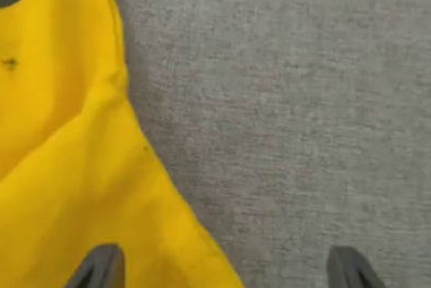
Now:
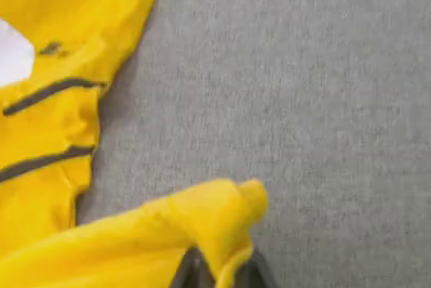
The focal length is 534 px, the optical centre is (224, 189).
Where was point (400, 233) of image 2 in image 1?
[324, 249]
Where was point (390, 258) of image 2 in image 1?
[307, 283]
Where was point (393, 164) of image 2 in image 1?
[327, 150]
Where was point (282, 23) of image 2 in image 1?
out of view
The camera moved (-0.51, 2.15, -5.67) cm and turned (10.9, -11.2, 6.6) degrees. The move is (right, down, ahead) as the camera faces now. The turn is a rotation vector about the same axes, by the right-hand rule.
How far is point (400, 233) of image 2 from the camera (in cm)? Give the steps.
In image 1: (324, 249)
Lens distortion: small
Without the rotation = (324, 249) rotated by (-10.9, 11.2, -6.6) degrees = (458, 343)
Parallax in y = 343 − 233 = 110 px
Pixels from centre = 343 − 189 = 154 px
Depth = (focal length × move down − pixels from centre × move ahead) / parallax = (534 × 2.15 − 154 × (-5.67)) / 110 = (1148.1 − (-873.18)) / 110 = 2021.28 / 110 = 18.4 cm
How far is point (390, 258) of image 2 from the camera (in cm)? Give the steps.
In image 1: (307, 283)
Lens distortion: small
Without the rotation = (307, 283) rotated by (-10.9, 11.2, -6.6) degrees = (445, 383)
Parallax in y = 383 − 258 = 125 px
Pixels from centre = 383 − 189 = 194 px
Depth = (focal length × move down − pixels from centre × move ahead) / parallax = (534 × 2.15 − 194 × (-5.67)) / 125 = (1148.1 − (-1099.98)) / 125 = 2248.08 / 125 = 18.0 cm
